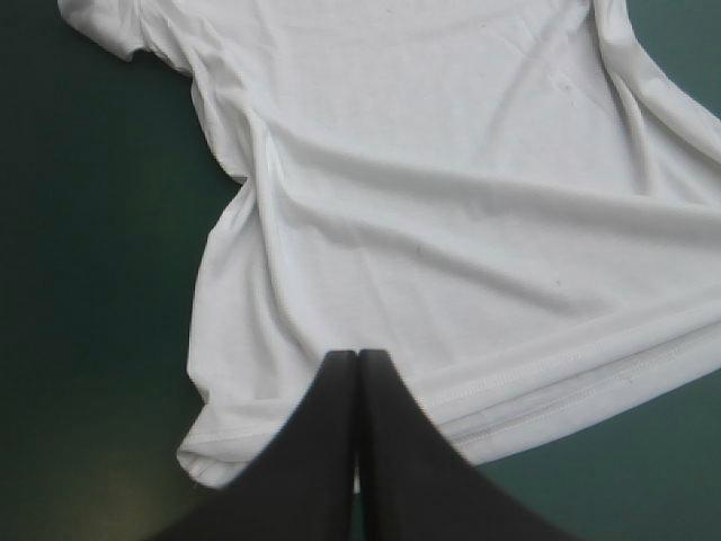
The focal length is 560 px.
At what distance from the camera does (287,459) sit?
76 millimetres

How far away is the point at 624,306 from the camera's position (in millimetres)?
345

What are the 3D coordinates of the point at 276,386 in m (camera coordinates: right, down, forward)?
(-0.047, 0.085, 0.329)

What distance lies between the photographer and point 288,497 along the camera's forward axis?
0.067m

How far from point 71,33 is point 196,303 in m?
0.256

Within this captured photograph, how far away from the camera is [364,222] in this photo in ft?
1.218

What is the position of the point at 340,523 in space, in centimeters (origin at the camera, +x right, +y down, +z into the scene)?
(-0.2, 3.1, 6.2)

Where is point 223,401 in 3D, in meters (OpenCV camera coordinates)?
(-0.076, 0.091, 0.321)

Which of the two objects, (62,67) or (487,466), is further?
(62,67)

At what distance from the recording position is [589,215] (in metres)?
0.372

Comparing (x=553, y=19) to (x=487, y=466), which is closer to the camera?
(x=487, y=466)

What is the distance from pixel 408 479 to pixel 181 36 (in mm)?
432

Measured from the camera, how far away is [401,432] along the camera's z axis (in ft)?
0.273

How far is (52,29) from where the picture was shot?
0.446 m

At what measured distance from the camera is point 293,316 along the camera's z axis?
0.341m

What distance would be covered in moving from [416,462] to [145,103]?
0.401 metres

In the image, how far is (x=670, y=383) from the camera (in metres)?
0.327

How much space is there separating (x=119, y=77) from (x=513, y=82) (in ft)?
0.971

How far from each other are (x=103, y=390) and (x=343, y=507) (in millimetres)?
311

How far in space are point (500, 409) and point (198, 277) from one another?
7.93 inches
